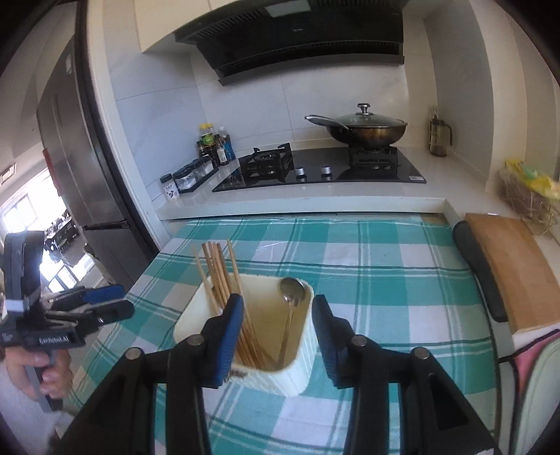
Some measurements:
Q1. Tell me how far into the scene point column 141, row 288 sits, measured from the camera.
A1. About 50.8 cm.

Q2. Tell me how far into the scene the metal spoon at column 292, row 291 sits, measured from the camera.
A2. About 27.0 cm.

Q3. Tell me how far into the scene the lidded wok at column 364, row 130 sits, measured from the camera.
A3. About 57.3 cm.

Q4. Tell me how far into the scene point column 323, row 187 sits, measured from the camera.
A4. About 62.1 cm.

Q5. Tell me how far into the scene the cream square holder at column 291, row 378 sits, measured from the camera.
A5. About 19.5 cm.

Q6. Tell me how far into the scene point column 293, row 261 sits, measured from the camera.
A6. About 48.1 cm.

